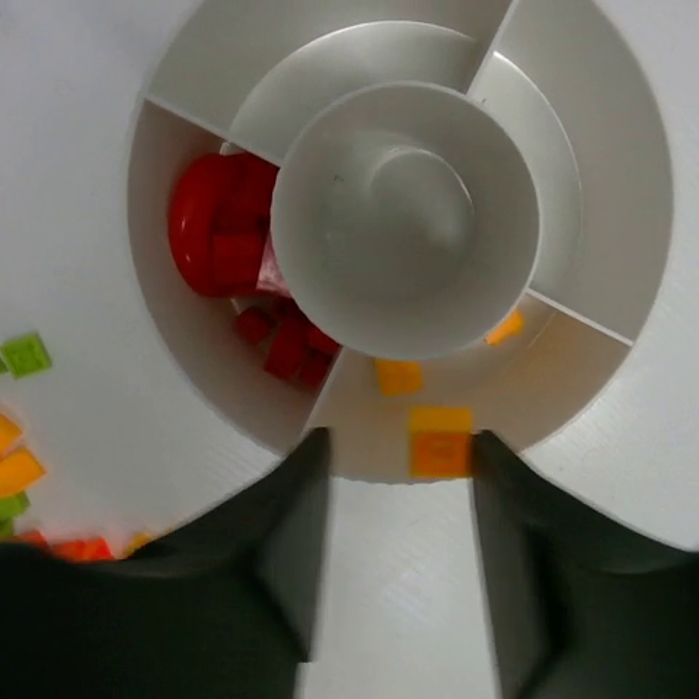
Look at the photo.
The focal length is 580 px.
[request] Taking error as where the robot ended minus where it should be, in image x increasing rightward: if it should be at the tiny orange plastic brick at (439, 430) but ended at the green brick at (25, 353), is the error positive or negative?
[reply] negative
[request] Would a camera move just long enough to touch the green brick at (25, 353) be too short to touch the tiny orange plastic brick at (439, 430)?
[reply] no
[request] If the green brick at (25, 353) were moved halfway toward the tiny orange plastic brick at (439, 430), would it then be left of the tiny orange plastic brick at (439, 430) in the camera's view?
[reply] yes
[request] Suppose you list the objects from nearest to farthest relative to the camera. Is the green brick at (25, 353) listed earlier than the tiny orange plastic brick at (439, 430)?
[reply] no
